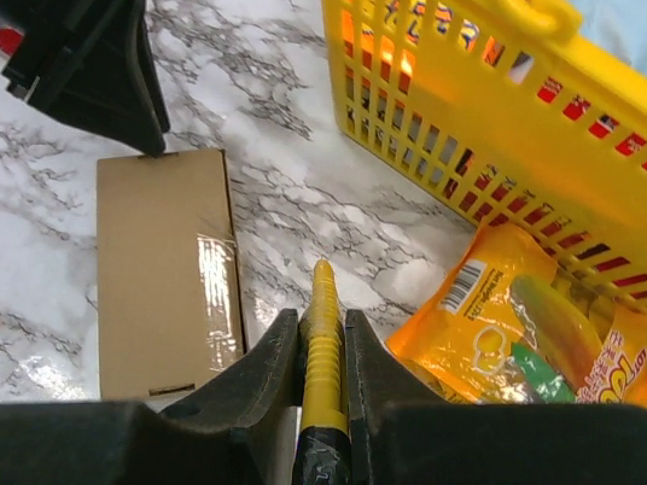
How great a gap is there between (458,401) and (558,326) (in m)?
0.09

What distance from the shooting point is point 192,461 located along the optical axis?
0.05m

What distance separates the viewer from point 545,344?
0.31 m

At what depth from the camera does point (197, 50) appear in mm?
466

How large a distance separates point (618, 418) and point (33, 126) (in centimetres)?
50.1

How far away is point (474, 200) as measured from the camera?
372 mm

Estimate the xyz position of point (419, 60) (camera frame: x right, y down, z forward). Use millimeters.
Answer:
(56, -106, 277)

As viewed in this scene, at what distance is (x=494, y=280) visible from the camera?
337mm

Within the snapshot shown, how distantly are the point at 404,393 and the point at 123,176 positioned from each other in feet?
1.10

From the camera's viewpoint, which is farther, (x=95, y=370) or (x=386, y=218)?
(x=386, y=218)

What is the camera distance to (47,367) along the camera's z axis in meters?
0.37

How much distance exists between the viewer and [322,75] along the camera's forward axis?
0.46m

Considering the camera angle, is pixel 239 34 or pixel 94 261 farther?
pixel 239 34

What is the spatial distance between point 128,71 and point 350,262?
216 mm

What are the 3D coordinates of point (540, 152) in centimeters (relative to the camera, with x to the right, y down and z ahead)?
(12.6, -5.2, 27.0)

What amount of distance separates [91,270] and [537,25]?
361 millimetres

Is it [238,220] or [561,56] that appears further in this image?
[238,220]

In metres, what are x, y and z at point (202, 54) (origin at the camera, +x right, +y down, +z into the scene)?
(-0.116, -0.180, 0.464)

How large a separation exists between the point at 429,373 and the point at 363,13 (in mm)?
234

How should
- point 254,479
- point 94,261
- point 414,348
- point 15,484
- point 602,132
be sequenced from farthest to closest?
point 94,261
point 414,348
point 602,132
point 254,479
point 15,484

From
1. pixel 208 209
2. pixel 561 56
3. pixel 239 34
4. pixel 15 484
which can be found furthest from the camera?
pixel 239 34

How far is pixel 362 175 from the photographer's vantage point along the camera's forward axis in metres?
0.43

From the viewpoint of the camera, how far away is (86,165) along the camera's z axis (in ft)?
1.39
